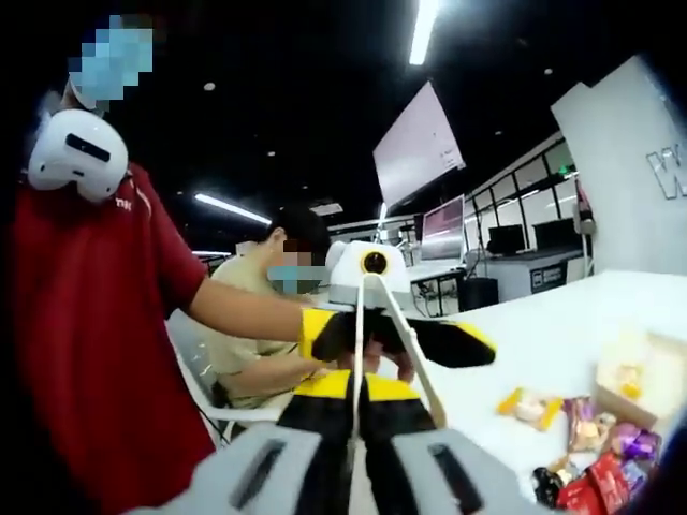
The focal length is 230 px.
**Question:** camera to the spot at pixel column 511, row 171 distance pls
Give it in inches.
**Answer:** 124 in.

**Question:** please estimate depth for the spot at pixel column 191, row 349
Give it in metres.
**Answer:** 0.58 m.

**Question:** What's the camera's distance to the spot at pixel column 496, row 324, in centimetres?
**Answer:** 45 cm.

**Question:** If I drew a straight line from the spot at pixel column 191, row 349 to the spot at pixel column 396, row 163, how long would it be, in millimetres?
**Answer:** 1093 mm.

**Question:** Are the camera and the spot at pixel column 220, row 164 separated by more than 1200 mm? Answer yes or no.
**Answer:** Yes.

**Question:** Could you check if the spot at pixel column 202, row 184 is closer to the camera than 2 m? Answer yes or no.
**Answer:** No.

